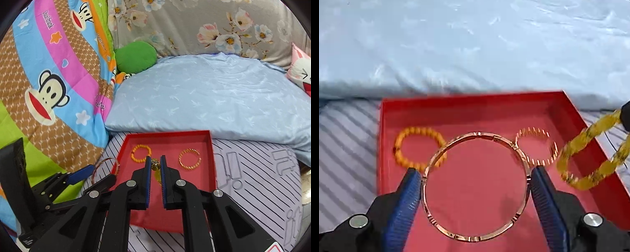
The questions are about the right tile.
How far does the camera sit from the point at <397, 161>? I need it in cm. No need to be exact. 28 centimeters or so.
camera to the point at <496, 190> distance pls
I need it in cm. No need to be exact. 27 centimeters from the camera.
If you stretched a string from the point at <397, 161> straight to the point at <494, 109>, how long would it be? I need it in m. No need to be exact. Straight line: 0.14 meters.
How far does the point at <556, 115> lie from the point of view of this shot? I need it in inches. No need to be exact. Close to 14 inches.
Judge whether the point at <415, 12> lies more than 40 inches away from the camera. no
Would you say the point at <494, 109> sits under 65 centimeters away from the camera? yes
